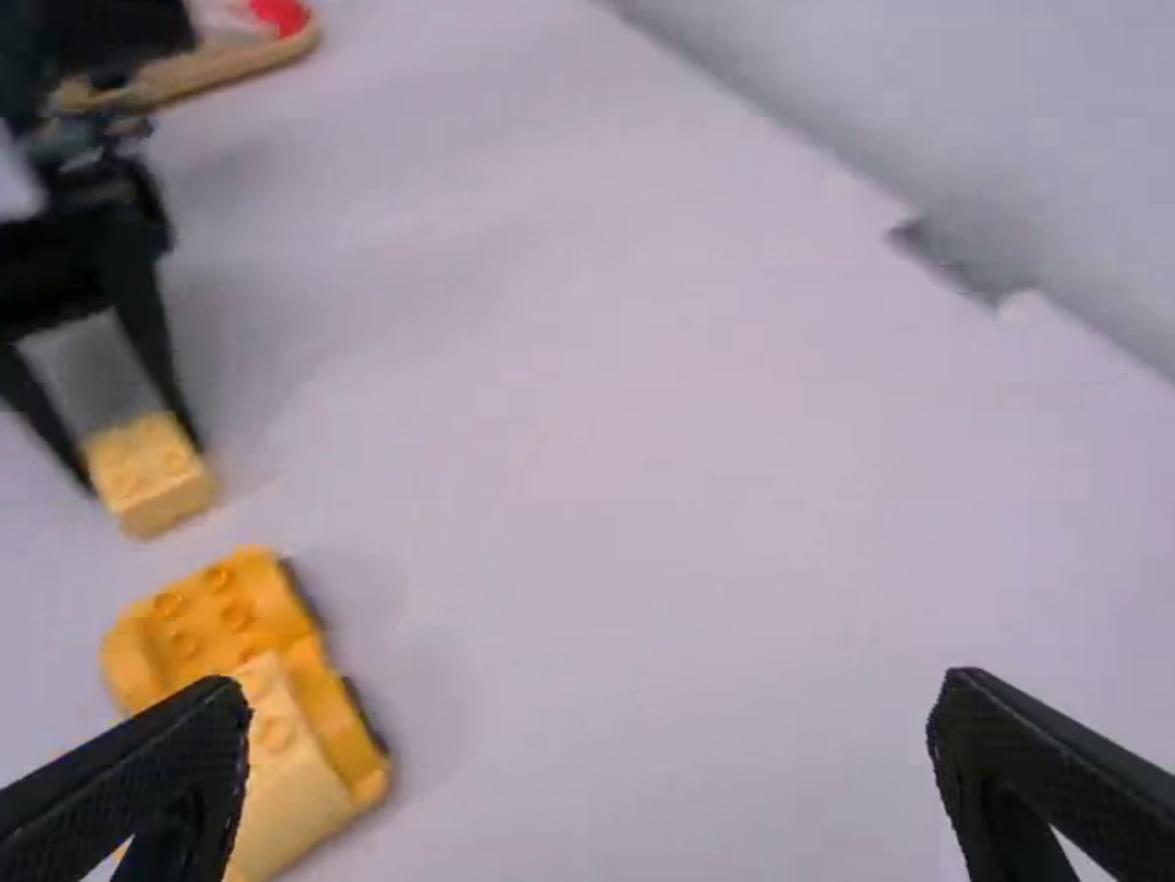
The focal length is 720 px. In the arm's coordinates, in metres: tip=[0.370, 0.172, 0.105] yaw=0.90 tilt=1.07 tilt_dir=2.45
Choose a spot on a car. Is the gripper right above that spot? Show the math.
Car: at (230, 644)
Going straight down, the gripper lands at: (574, 846)
Offset right in the picture ≈ -0.105 m
Offset up in the picture ≈ 0.051 m
Picture right, in the arm's axes = (cos(yaw), sin(yaw)) = (cos(0.90), sin(0.90)) = (0.622, 0.783)
Picture up, in the arm's axes = (-sin(yaw), cos(yaw)) = (-0.783, 0.622)
Move = offset right × picture right + offset up × picture up = -0.105 × (0.622, 0.783) + 0.051 × (-0.783, 0.622) = (-0.105, -0.050) m
Goal = tip + move = (0.370, 0.172) + (-0.105, -0.050) = (0.265, 0.122) m
Distance to move = √((-0.105)² + (-0.050)²) = 0.116 m
Lined up (within 0.02 m)? 0.116 ≥ 0.02, so no
